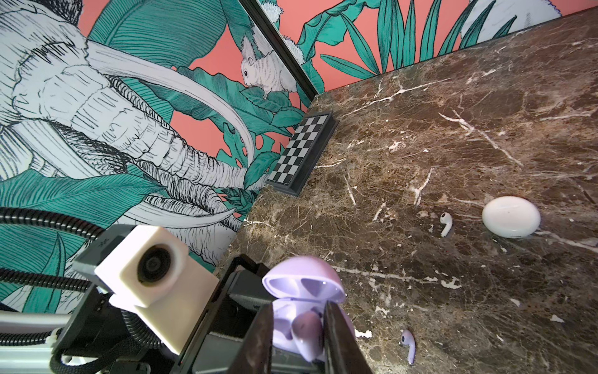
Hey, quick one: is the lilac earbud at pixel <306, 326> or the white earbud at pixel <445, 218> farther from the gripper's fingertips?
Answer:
white earbud
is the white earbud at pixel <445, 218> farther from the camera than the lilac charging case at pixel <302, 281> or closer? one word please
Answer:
farther
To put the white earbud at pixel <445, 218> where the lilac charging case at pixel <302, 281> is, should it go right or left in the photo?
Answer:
left
